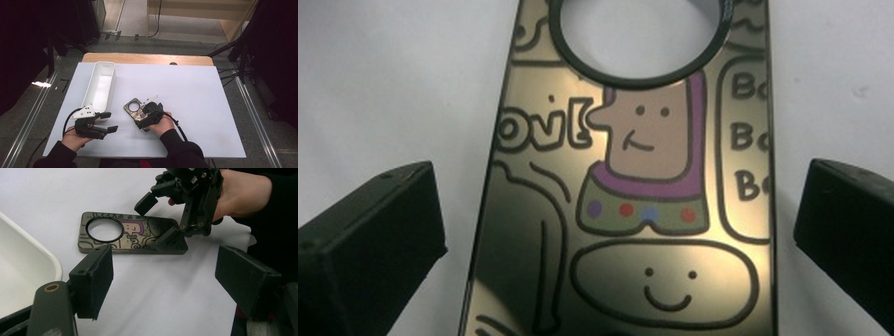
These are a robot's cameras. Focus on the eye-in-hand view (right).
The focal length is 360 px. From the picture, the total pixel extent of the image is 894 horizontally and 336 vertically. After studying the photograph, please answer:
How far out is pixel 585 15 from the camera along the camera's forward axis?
0.127 meters

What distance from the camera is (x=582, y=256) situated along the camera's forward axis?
9.1cm

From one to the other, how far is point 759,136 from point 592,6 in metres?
0.073

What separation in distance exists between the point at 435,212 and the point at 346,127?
0.073m

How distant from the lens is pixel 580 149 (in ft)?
0.327

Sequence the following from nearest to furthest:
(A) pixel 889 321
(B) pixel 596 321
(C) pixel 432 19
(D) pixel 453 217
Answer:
1. (A) pixel 889 321
2. (B) pixel 596 321
3. (D) pixel 453 217
4. (C) pixel 432 19

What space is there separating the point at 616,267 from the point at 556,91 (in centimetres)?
5.3

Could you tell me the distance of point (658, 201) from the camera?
9.3 cm

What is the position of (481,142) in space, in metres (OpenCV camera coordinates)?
(-0.037, -0.008, 0.116)

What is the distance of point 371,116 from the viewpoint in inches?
4.84

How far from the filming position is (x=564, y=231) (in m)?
0.093

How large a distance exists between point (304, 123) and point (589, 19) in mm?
107

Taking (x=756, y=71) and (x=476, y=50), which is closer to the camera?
(x=756, y=71)

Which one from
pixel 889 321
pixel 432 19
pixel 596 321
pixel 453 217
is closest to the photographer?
pixel 889 321

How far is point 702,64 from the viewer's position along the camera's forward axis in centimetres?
10.4

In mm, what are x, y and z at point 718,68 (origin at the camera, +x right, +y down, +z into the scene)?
(35, -28, 103)

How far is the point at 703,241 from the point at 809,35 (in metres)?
0.079

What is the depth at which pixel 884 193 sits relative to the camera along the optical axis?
0.218 ft

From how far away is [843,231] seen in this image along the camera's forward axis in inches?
2.89

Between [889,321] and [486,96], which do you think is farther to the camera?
[486,96]

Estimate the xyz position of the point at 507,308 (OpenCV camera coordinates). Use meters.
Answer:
(-0.022, 0.036, 0.089)

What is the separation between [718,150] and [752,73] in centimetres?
2.6

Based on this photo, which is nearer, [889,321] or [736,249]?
[889,321]
